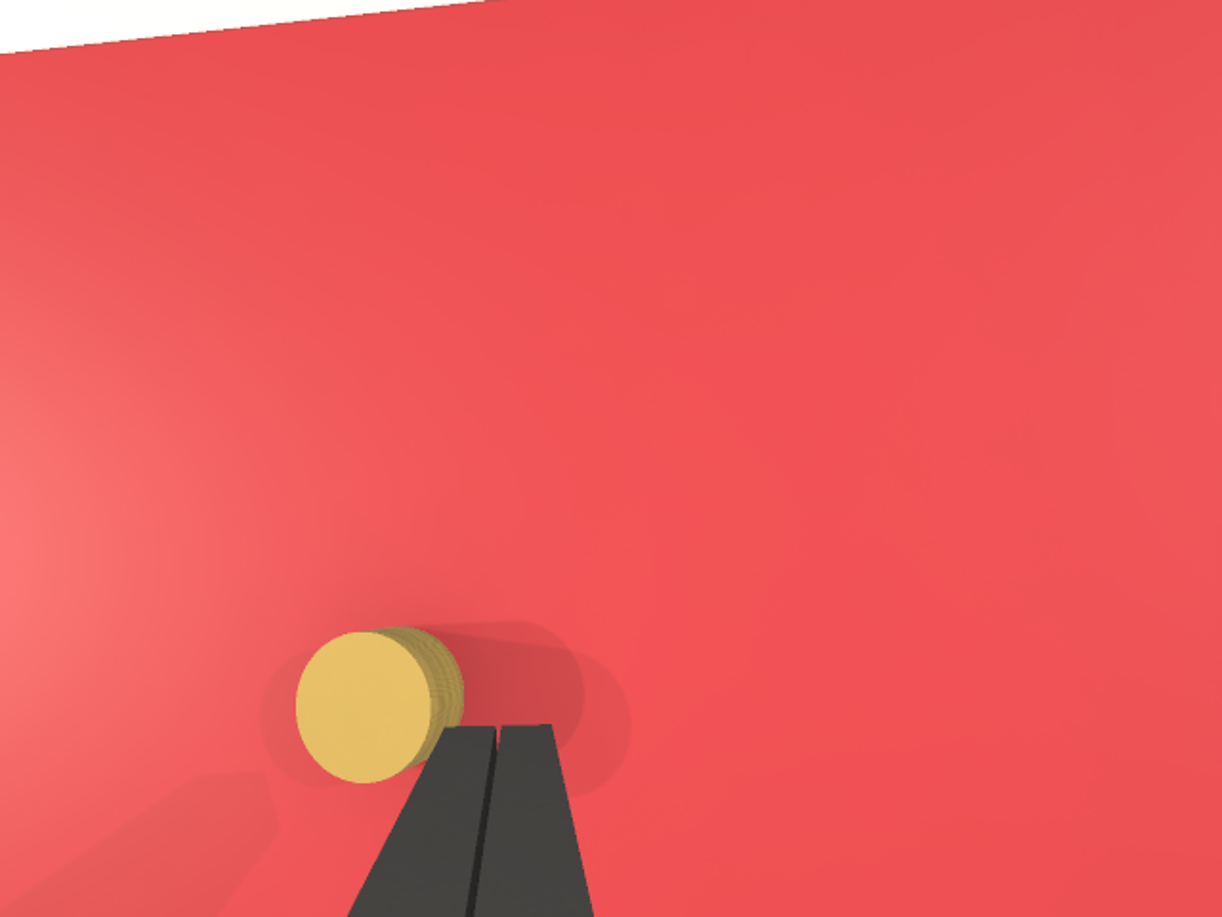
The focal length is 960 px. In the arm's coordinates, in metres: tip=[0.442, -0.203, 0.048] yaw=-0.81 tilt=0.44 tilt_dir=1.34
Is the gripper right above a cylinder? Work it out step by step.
Cylinder: at (377, 702)
Where the gripper would land: (629, 687)
Error right in the image ≈ -0.056 m
Error up in the image ≈ -0.001 m
Image right, in the arm's axes = (cos(yaw), sin(yaw)) = (cos(-0.81), sin(-0.81)) = (0.689, -0.724)
Image up, in the arm's axes = (-sin(yaw), cos(yaw)) = (0.724, 0.689)
Move = error right × image right + error up × image up = -0.056 × (0.689, -0.724) + (-0.001) × (0.724, 0.689) = (-0.039, 0.040) m
Target = tip + move = (0.442, -0.203) + (-0.039, 0.040) = (0.403, -0.163) m
Length of the move = √((-0.039)² + 0.040²) = 0.056 m
Lined up (within 0.02 m)? 0.056 ≥ 0.02, so no
